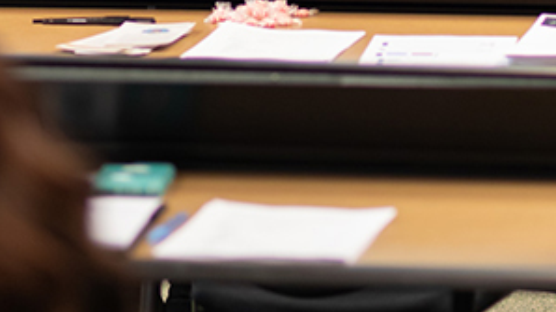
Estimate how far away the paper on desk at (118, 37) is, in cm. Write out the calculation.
Opposite edges: (58, 47), (194, 24)
Physical span ~ 19.8 cm
Span in pixels = sqrt((194 - 58)**2 + (47 - 24)**2) = 138 px
Focal length ~ 3390 px
Depth = focal length * physical span / span in pixels = 3390 * 19.8 / 138 = 486.4 cm
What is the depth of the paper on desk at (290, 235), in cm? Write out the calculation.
Opposite edges: (153, 255), (396, 212)
Physical span ~ 31.3 cm
Span in pixels = sqrt((396 - 153)**2 + (255 - 212)**2) = 247 px
Depth = focal length * physical span / span in pixels = 3390 * 31.3 / 247 = 429.6 cm
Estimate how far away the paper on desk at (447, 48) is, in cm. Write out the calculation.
Opposite edges: (364, 50), (509, 51)
Physical span ~ 20.4 cm
Span in pixels = sqrt((509 - 364)**2 + (51 - 50)**2) = 145 px
Depth = focal length * physical span / span in pixels = 3390 * 20.4 / 145 = 476.9 cm
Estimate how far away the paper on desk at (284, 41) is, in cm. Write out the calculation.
Opposite edges: (181, 56), (364, 33)
Physical span ~ 26.3 cm
Span in pixels = sqrt((364 - 181)**2 + (56 - 33)**2) = 184 px
Depth = focal length * physical span / span in pixels = 3390 * 26.3 / 184 = 484.5 cm
